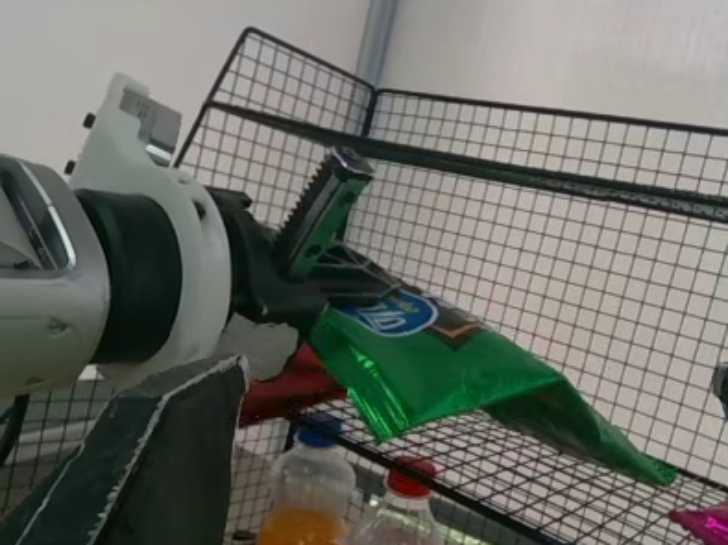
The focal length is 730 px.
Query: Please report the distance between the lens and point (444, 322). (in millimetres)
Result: That's 251 millimetres.
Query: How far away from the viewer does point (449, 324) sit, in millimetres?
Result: About 250 millimetres.
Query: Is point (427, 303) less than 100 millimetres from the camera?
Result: No
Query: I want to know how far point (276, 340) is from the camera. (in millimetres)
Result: It's roughly 236 millimetres from the lens.
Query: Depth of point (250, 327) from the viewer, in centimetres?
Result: Maybe 22.5 centimetres.
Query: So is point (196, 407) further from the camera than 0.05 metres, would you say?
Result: Yes
